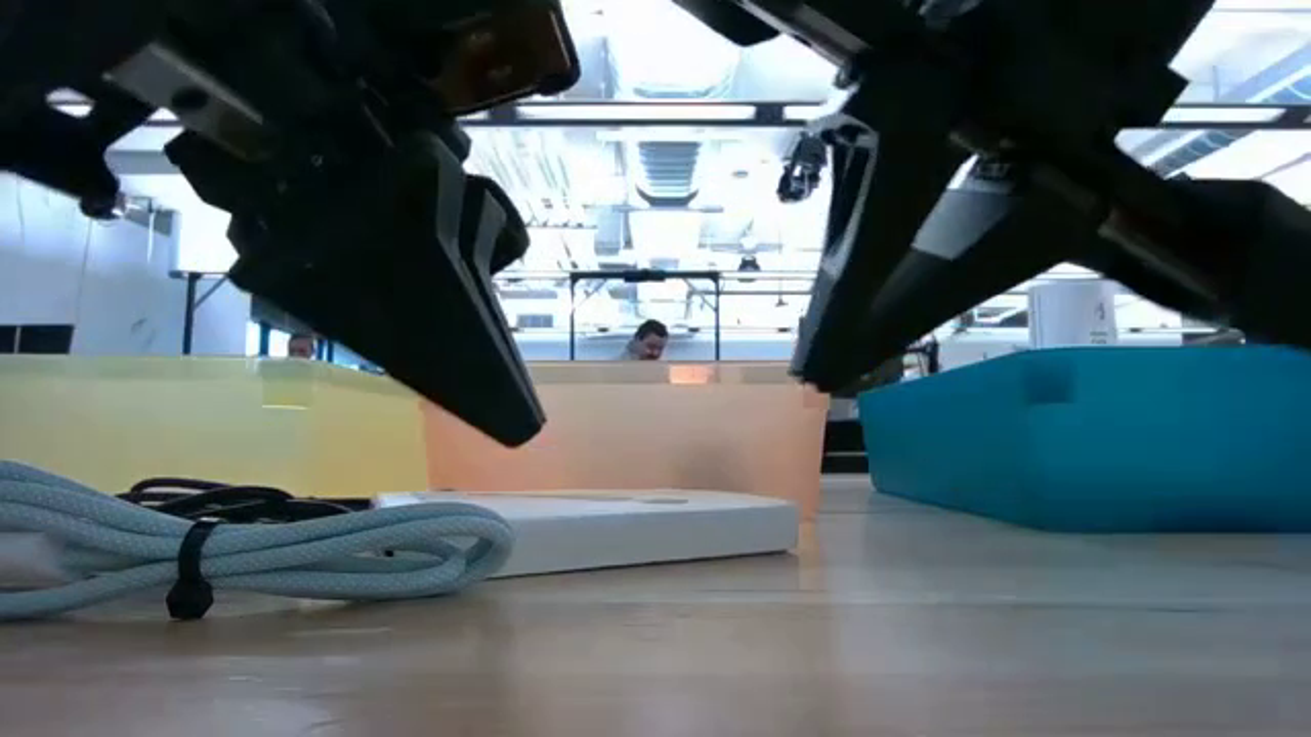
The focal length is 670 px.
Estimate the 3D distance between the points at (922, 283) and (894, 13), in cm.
6.5
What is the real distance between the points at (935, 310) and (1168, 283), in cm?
9.6
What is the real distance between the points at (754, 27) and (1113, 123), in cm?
9.4
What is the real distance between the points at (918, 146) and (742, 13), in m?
0.074
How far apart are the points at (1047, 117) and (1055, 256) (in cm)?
3.2
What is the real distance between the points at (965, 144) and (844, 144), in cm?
7.0
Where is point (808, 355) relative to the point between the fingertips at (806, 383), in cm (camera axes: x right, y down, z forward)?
-0.2, -0.8, -1.2
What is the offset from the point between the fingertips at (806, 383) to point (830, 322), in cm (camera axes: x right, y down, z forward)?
0.2, -1.7, -1.8
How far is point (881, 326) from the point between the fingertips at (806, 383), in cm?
3.0
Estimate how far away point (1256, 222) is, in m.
0.147
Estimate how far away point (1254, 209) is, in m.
0.150
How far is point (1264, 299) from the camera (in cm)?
15.1
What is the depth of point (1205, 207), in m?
0.163
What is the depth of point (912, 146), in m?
0.147
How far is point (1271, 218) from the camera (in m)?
0.146
